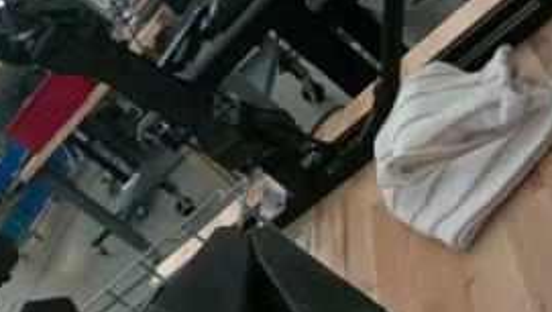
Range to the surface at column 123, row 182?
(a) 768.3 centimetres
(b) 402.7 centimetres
b
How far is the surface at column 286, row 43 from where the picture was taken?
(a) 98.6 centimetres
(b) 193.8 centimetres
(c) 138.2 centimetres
c
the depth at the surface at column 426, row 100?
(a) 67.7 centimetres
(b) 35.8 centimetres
a
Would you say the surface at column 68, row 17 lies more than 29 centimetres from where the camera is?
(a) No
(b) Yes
b
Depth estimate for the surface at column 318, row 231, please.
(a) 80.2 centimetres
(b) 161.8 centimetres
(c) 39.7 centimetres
a
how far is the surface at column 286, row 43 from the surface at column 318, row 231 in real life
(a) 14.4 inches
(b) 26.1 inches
b
